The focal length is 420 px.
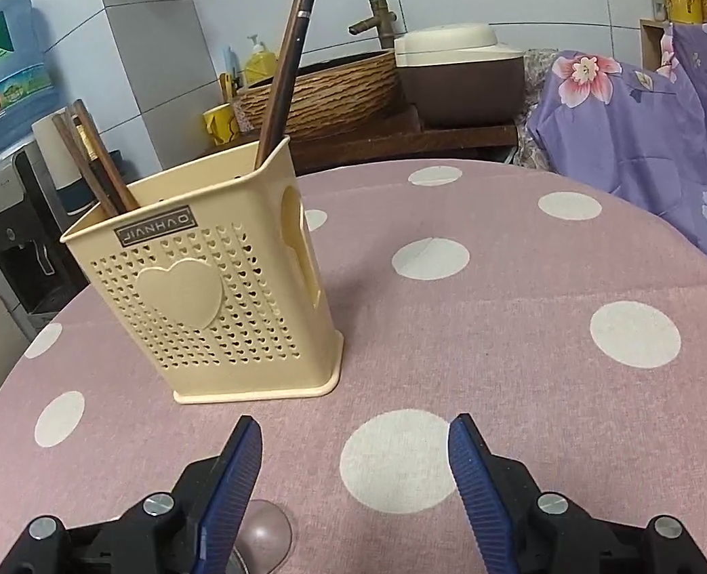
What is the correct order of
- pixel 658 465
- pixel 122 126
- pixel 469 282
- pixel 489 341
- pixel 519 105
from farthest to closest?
pixel 122 126, pixel 519 105, pixel 469 282, pixel 489 341, pixel 658 465

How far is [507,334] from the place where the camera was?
0.904ft

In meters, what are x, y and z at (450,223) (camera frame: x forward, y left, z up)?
(0.418, -0.099, 0.066)

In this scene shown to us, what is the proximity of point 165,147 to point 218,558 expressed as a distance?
3.429ft

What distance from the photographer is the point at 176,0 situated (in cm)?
91.4

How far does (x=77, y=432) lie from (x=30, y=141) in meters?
0.745

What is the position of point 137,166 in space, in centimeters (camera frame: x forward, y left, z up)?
(92.4, 54.4, 31.3)

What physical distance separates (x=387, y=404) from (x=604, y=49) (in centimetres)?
119.6

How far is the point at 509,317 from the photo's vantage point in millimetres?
288

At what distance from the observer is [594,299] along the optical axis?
11.06 inches

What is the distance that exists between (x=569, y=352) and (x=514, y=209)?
213 millimetres

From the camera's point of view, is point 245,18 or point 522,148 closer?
point 522,148

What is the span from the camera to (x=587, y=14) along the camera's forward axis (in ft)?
2.733

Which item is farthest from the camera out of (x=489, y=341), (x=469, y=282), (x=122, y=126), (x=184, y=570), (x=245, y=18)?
(x=245, y=18)

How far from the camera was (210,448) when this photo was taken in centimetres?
25.1

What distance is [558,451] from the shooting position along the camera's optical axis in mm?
194

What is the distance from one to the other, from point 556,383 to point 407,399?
0.312 ft

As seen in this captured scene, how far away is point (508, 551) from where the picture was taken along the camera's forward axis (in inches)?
2.55

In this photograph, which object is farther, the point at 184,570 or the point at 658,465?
the point at 658,465

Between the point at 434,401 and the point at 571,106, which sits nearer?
the point at 434,401

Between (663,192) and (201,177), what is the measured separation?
2.302 ft

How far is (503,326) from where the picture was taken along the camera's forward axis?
282 millimetres

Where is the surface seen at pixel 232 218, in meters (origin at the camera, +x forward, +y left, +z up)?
(0.193, 0.058, 0.033)
